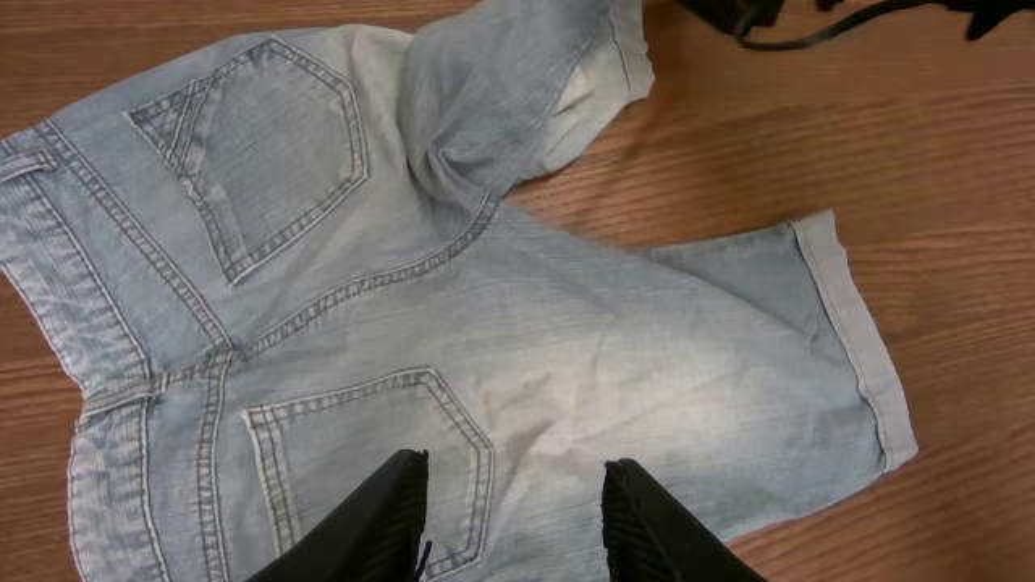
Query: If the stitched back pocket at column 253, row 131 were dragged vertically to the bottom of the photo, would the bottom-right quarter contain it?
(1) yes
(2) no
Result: 2
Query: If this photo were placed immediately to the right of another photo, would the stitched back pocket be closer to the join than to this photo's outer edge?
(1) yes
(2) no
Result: 1
